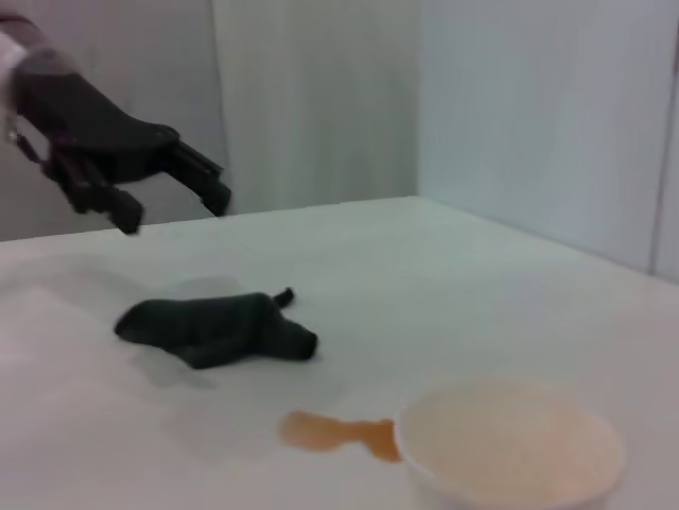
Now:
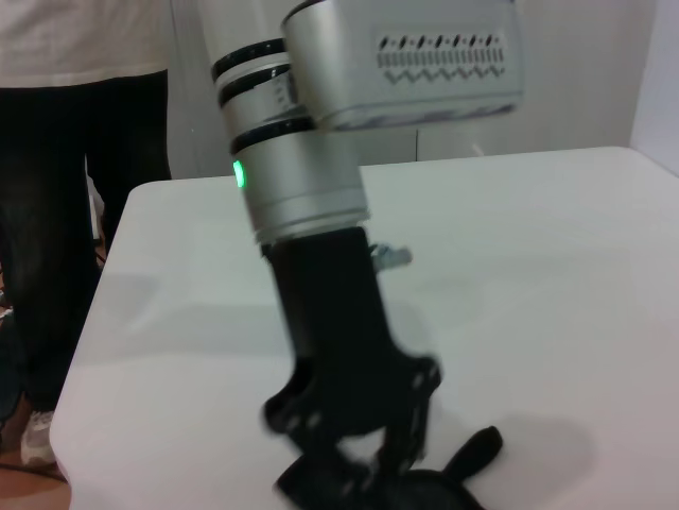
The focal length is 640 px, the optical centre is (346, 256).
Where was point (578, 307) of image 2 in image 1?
[394, 287]
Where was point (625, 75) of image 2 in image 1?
[405, 155]
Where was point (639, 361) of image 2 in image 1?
[447, 311]
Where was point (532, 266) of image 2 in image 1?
[352, 268]
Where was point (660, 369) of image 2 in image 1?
[464, 313]
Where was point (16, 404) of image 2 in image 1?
out of view
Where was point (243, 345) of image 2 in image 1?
[83, 346]
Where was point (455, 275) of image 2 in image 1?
[287, 280]
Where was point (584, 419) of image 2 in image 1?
[410, 348]
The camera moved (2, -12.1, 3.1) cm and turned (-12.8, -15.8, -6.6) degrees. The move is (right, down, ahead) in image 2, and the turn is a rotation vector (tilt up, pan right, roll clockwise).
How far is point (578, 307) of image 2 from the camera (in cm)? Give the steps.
Match in image 1: (394, 287)
Lens distortion: small
Without the rotation = (394, 287) rotated by (12.8, 15.8, 6.6) degrees = (587, 156)
Disparity in y = 156 - 307 = -151 px
Pixels from centre = 156 - 256 = -100 px
Depth = (focal length * move down - pixels from centre * move ahead) / disparity = (640 * (-12.1) - (-100) * 3.1) / (-151) = (-7744 - (-310)) / (-151) = -7434 / (-151) = 49.2 cm
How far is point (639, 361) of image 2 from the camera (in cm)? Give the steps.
Match in image 1: (447, 311)
Lens distortion: small
Without the rotation = (447, 311) rotated by (12.8, 15.8, 6.6) degrees = (643, 189)
Disparity in y = 189 - 361 = -172 px
Pixels from centre = 189 - 256 = -67 px
Depth = (focal length * move down - pixels from centre * move ahead) / disparity = (640 * (-12.1) - (-67) * 3.1) / (-172) = (-7744 - (-207.7)) / (-172) = -7536.3 / (-172) = 43.8 cm
